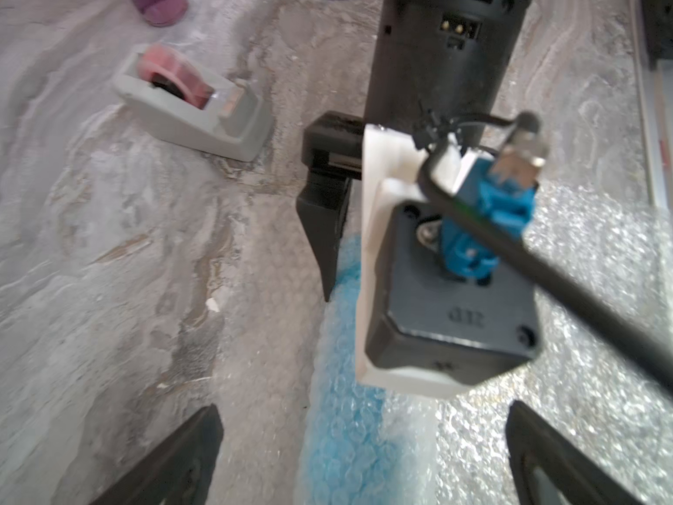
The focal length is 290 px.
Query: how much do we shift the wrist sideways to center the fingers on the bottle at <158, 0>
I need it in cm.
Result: I'd say 20.8 centimeters left.
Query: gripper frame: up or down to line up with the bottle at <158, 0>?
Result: You'd move up.
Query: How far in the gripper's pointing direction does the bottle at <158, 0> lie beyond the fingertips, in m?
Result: Still 0.316 meters.
